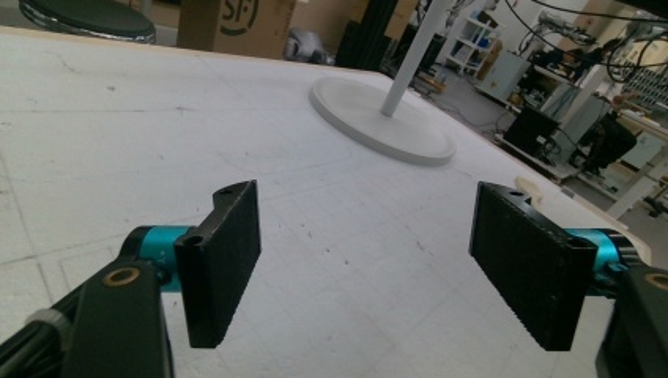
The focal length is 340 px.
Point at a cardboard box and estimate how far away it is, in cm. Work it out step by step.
Position in the image: (232, 27)
Edge pixels: (178, 29), (287, 29)
Size in the image = 287 - 178 = 109 px
Real size ~ 57.0 cm
Distance = focal length * real size / size in the image = 340 * 57.0 / 109 = 177.8 cm
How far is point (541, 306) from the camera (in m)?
0.074
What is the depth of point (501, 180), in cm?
46.0
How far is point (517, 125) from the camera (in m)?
2.852
